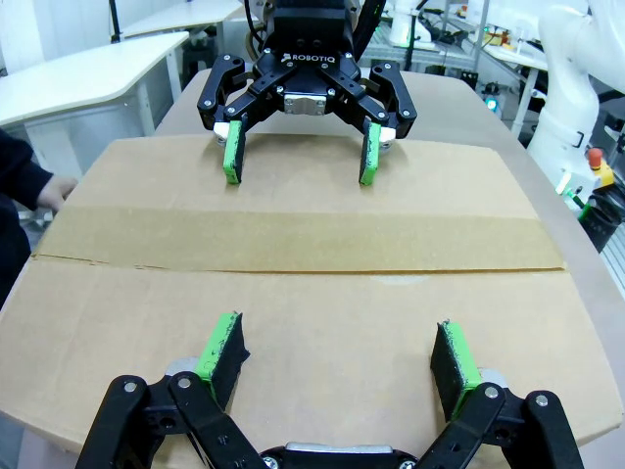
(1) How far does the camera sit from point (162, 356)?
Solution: Approximately 0.138 m.
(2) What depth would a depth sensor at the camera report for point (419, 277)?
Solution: Approximately 0.178 m.
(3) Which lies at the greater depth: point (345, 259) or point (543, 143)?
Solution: Point (543, 143).
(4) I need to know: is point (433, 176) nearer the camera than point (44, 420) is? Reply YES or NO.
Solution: NO.
